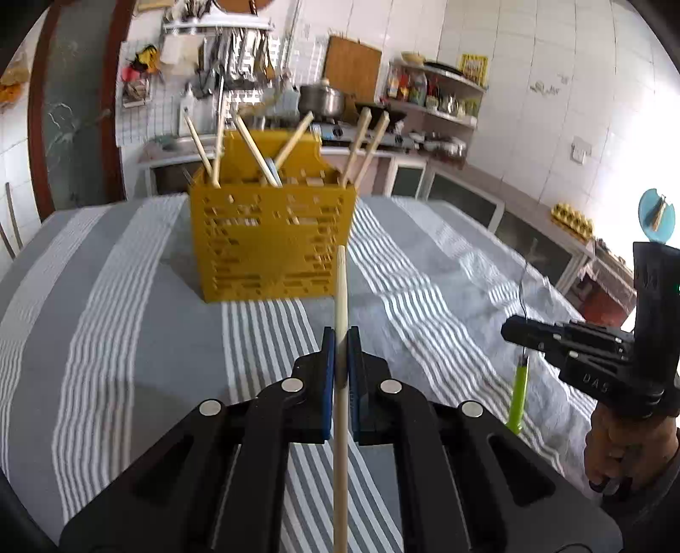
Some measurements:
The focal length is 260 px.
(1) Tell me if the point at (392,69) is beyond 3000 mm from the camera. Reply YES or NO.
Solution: NO
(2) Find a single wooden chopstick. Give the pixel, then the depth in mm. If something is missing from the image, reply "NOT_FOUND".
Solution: (341,294), 137 mm
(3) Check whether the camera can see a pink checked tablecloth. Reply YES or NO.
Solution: NO
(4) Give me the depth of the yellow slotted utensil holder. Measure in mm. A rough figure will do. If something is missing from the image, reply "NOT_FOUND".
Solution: 237
